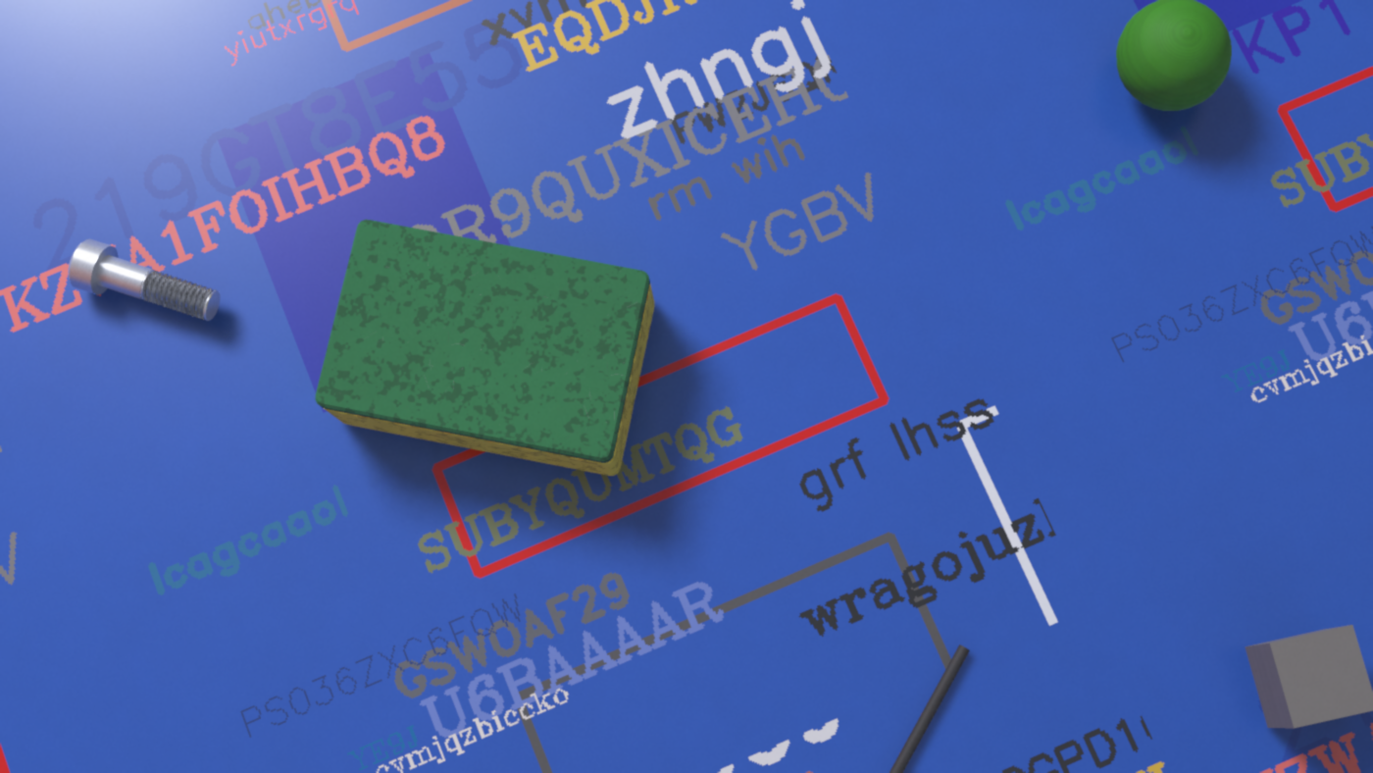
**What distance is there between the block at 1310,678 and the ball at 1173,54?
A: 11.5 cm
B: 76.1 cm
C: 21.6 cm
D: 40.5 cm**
C

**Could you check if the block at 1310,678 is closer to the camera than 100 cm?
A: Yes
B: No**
A

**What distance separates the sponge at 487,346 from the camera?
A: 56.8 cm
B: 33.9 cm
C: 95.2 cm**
A

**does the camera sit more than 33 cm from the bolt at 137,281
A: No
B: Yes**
B

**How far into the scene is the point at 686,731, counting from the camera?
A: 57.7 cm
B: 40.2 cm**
A

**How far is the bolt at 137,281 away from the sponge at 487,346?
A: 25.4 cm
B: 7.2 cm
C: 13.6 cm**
C

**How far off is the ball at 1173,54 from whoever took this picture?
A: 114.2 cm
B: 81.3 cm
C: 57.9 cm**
C

